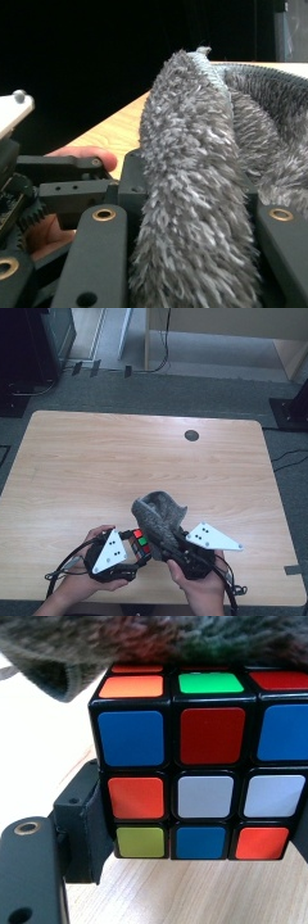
viewer distance to the spot at pixel column 19, row 857 ... 6.1 centimeters
camera-to-spot at pixel column 275, row 745 distance ... 7.2 centimeters
straight-line distance the spot at pixel column 81, row 851 to the cube seen at column 204, row 772 ... 4.0 centimeters
the cube seen at column 204, row 772 range from camera ... 7.8 centimeters
depth of the spot at pixel column 152, row 861 ... 18.6 centimeters
